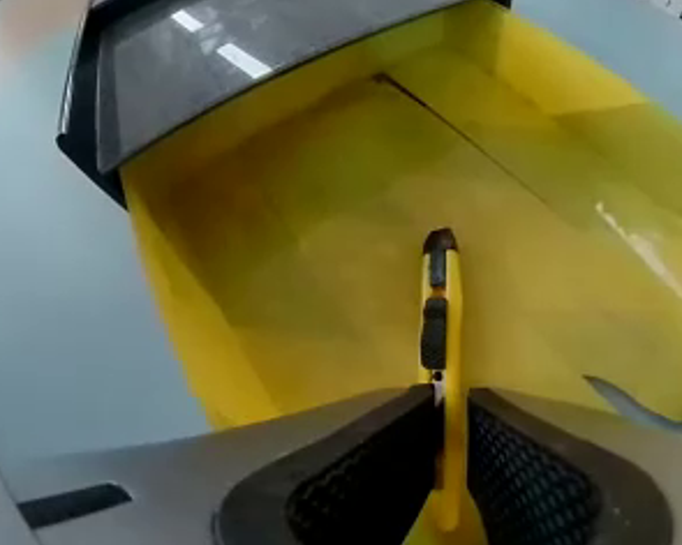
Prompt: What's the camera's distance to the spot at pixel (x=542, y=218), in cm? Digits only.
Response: 13.4

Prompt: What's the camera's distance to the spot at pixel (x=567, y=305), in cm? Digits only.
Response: 11.9

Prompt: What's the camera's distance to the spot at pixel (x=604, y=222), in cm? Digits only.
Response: 12.4

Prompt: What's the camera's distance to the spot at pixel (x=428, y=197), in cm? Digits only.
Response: 15.1

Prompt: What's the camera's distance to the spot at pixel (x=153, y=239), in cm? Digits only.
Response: 13.0

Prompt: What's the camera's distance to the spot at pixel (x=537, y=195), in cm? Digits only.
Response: 13.8

